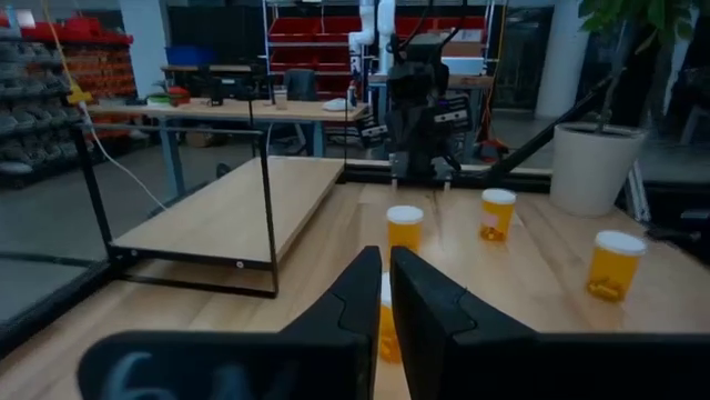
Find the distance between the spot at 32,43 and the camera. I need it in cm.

323.0 centimeters.

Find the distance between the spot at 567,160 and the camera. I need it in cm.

60.2 centimeters.

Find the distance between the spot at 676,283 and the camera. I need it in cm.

42.6 centimeters.

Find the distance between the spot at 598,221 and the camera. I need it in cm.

59.1 centimeters.

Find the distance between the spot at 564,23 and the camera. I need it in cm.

456.6 centimeters.

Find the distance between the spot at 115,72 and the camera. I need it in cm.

387.6 centimeters.

